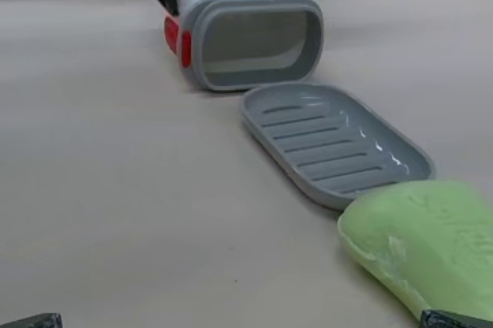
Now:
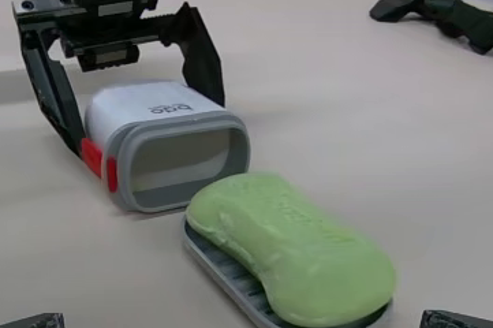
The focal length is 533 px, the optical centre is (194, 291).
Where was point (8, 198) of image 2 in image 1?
[89, 75]
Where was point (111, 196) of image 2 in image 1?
[184, 71]
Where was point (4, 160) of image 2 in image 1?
[90, 43]
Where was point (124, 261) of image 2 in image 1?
[188, 134]
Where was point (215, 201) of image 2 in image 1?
moved
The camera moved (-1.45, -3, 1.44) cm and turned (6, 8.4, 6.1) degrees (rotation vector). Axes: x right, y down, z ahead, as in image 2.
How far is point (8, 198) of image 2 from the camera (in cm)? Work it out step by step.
In image 1: (89, 75)
Lens distortion: small
Without the rotation = (89, 75) rotated by (-6, -8.4, -6.1) degrees = (-10, 146)
Shift in y = 146 - 198 = -52 px
Pixels from centre = 146 - 291 = -145 px
Depth = (focal length * move down - pixels from centre * move ahead) / shift = (533 * (-3) - (-145) * 1.44) / (-52) = (-1599 - (-208.8)) / (-52) = -1390.2 / (-52) = 26.7 cm
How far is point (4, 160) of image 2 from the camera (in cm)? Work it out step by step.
In image 1: (90, 43)
Lens distortion: small
Without the rotation = (90, 43) rotated by (-6, -8.4, -6.1) degrees = (-11, 115)
Shift in y = 115 - 160 = -45 px
Pixels from centre = 115 - 291 = -176 px
Depth = (focal length * move down - pixels from centre * move ahead) / shift = (533 * (-3) - (-176) * 1.44) / (-45) = (-1599 - (-253.44)) / (-45) = -1345.56 / (-45) = 29.9 cm
